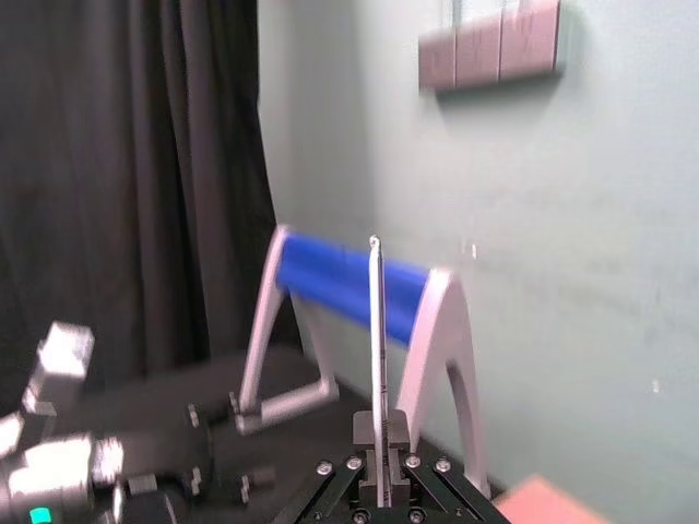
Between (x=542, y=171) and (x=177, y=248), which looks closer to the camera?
(x=542, y=171)

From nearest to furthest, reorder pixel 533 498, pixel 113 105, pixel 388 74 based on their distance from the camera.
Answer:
pixel 533 498
pixel 388 74
pixel 113 105

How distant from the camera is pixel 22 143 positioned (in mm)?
1004

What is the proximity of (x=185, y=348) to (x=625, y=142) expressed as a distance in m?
1.016

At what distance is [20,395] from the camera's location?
112.0 cm

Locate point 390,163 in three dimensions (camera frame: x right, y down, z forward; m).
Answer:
(0.080, -0.232, 0.944)

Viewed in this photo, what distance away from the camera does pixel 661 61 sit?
1.716 ft

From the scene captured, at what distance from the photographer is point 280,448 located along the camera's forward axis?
0.566 m

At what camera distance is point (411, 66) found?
84.5cm

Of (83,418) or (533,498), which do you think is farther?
(83,418)

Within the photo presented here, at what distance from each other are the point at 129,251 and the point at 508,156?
0.917m

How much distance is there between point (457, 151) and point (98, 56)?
2.813 ft

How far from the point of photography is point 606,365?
2.099 feet

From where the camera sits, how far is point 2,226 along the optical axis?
103.1cm

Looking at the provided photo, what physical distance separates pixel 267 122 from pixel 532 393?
1.094m

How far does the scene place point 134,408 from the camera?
25.45 inches

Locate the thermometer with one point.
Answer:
[377, 349]

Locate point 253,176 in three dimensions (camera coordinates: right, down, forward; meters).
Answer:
(-0.244, -0.226, 1.048)
